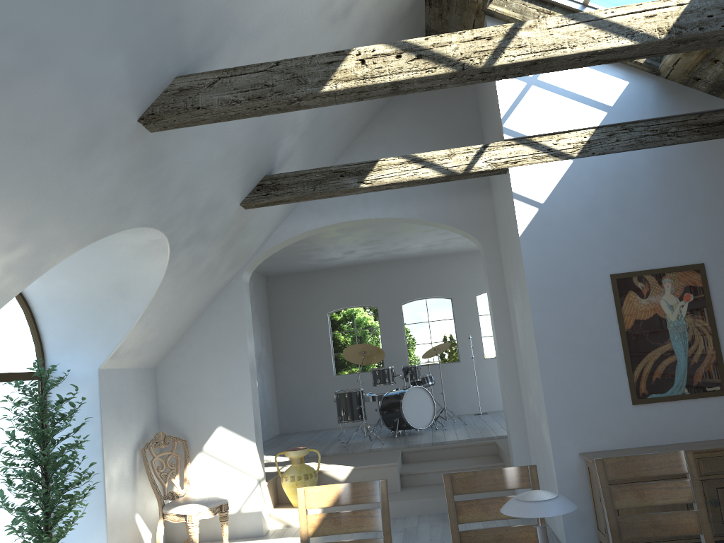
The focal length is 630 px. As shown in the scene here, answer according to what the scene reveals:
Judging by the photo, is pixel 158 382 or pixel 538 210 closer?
pixel 538 210

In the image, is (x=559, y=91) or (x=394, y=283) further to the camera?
(x=394, y=283)

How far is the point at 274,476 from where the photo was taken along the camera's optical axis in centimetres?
699

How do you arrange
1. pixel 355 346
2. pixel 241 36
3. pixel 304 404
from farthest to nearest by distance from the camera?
1. pixel 304 404
2. pixel 355 346
3. pixel 241 36

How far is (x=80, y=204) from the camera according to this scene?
369 cm

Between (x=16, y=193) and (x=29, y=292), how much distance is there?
2.51 metres

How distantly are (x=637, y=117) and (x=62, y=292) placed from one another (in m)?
5.10

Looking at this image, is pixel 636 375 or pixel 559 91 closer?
pixel 636 375

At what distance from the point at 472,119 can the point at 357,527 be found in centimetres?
476

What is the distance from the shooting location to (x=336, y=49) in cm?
497

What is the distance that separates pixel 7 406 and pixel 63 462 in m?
0.77

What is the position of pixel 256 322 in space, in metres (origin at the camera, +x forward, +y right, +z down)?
(10.95, -1.85, 0.90)

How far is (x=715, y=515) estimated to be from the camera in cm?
447

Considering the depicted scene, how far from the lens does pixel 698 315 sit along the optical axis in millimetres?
4982

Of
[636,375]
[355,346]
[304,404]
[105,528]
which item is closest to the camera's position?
[636,375]

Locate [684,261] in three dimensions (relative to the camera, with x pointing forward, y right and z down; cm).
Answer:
(505, 260, -8)

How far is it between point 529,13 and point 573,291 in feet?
7.89

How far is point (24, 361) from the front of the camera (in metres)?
5.35

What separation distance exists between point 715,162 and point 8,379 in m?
6.04

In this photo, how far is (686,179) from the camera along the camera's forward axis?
5138 millimetres

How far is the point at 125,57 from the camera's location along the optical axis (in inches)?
124

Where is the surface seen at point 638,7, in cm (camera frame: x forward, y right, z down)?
(336, 148, -141)

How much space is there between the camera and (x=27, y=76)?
275cm
